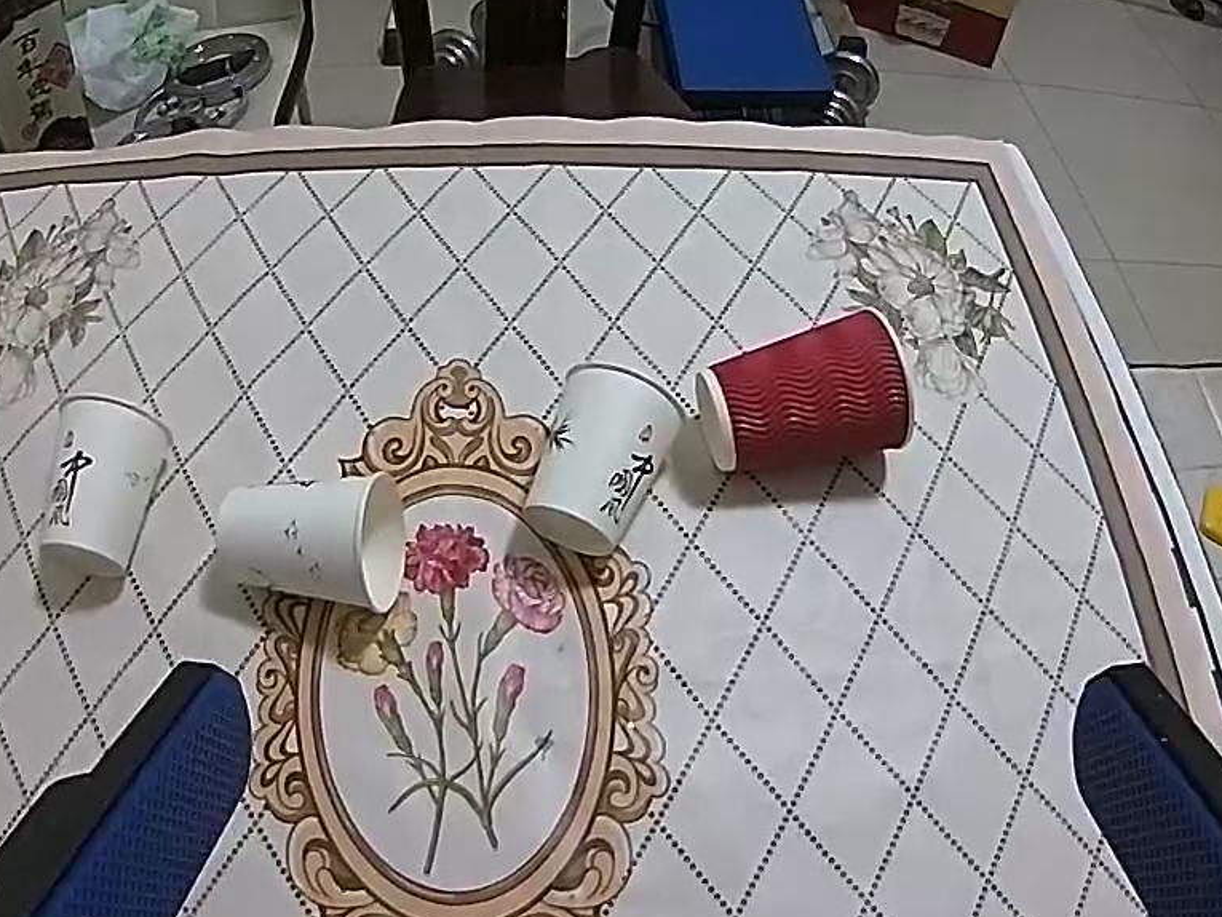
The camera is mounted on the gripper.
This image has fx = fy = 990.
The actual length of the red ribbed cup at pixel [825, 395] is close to 12.0 cm.
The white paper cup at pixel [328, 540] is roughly 5.6 cm across.
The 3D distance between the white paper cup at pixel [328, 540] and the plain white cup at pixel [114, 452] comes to 14.5 cm.
